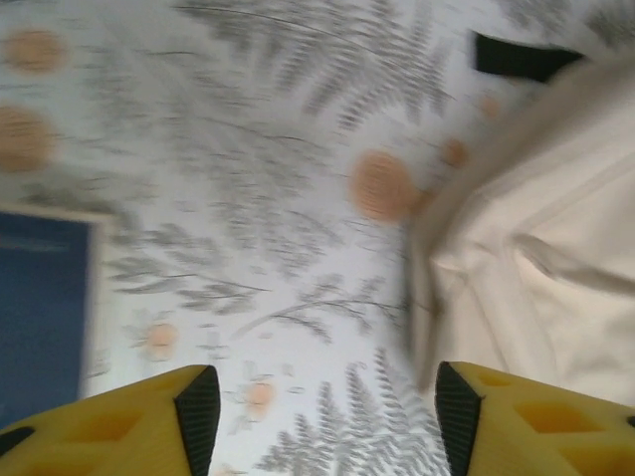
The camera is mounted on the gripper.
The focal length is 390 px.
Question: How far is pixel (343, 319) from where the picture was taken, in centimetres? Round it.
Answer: 21 cm.

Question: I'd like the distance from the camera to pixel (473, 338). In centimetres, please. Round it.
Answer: 20 cm.

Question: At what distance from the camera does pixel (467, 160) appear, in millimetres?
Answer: 244 mm.

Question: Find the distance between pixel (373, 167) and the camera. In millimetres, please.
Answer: 221 mm.

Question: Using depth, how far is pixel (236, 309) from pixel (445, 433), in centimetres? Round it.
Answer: 13 cm.

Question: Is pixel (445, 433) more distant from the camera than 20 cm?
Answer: No.

